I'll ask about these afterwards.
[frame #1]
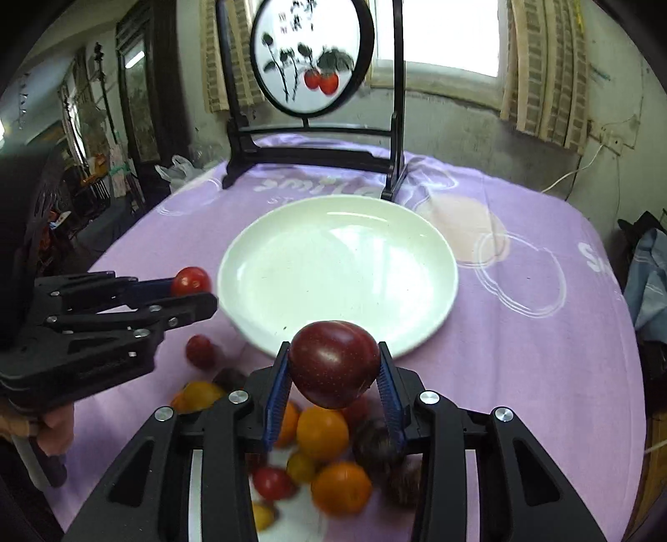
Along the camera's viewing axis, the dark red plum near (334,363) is 9 centimetres out.
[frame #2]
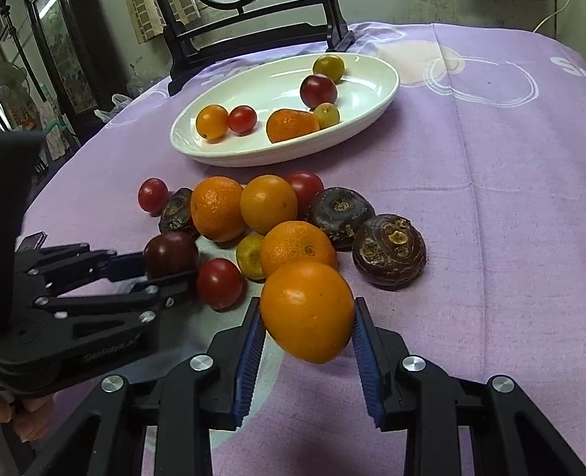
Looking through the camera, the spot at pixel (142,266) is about 20 centimetres away.
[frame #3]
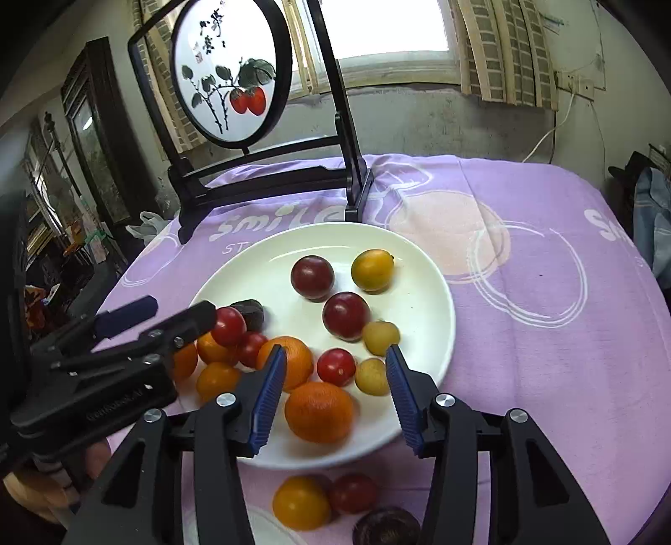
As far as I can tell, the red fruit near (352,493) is 12 centimetres from the camera.
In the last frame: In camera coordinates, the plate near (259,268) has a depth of 29 centimetres.
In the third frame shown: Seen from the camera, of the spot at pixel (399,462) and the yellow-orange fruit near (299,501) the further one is the spot at pixel (399,462).
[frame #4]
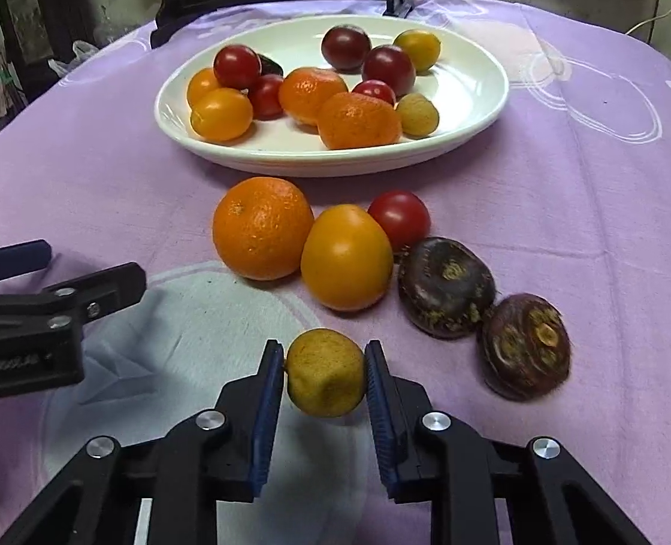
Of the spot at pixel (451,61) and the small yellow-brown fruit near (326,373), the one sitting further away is the spot at pixel (451,61).
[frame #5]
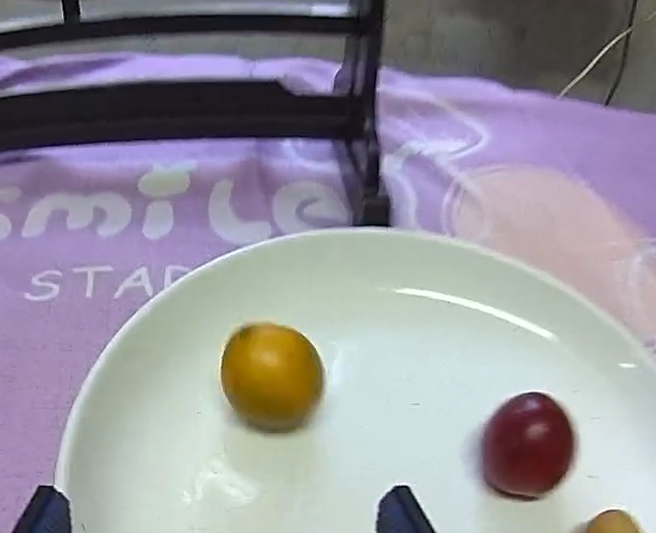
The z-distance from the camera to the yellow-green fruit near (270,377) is 21 centimetres.
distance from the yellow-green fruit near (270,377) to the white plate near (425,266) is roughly 11 centimetres
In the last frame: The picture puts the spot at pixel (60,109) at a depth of 34 centimetres.
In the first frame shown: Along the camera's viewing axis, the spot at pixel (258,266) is 30 centimetres out.
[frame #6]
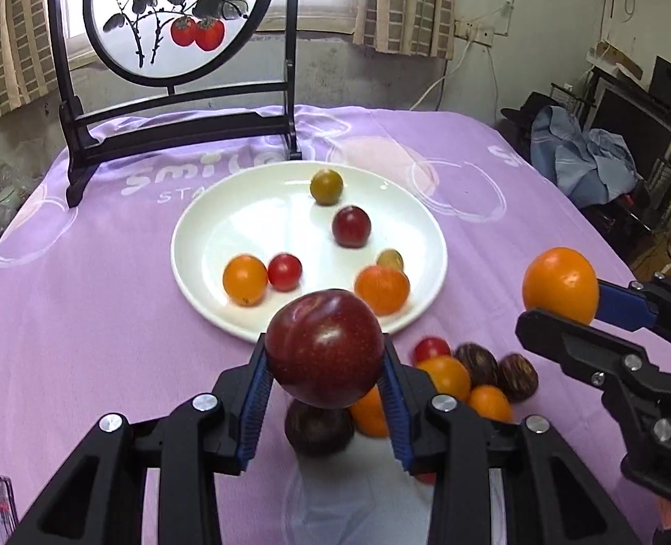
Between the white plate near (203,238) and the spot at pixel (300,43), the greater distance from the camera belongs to the spot at pixel (300,43).
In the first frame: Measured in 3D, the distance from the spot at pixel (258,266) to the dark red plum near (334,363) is 24 centimetres.
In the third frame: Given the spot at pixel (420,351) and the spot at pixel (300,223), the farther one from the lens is the spot at pixel (300,223).
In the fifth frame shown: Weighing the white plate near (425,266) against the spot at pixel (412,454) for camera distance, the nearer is the spot at pixel (412,454).
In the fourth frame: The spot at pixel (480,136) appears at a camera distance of 22 centimetres.
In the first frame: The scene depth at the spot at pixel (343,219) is 35 centimetres.
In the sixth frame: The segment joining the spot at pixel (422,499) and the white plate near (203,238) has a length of 30 centimetres.
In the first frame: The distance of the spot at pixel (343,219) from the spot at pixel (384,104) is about 80 centimetres.
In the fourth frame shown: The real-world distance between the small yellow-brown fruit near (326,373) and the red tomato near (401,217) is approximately 8 centimetres.
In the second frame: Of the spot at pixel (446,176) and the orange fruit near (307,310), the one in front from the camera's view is the orange fruit near (307,310).
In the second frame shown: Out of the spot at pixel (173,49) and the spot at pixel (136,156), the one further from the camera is the spot at pixel (173,49).
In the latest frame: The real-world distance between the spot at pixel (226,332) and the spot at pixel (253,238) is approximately 11 centimetres.
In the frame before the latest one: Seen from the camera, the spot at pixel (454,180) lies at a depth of 38 centimetres.
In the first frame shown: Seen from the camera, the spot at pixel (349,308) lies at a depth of 26 centimetres.
